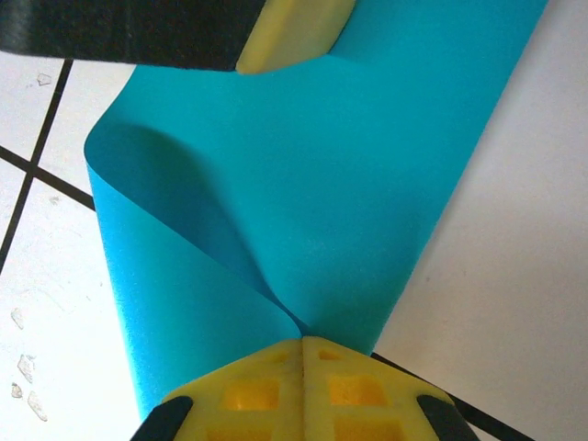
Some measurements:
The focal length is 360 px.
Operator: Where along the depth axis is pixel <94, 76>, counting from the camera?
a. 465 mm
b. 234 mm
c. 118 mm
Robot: c
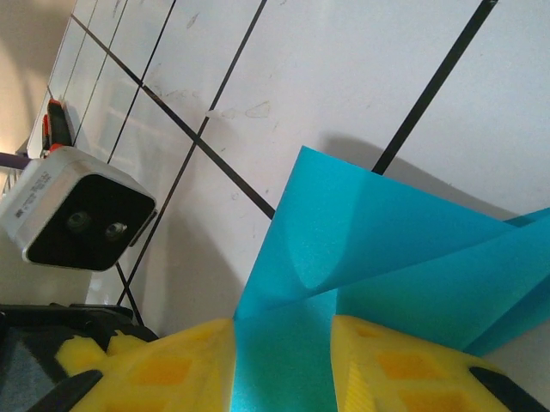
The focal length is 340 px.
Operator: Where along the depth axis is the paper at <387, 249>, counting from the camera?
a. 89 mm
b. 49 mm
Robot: a
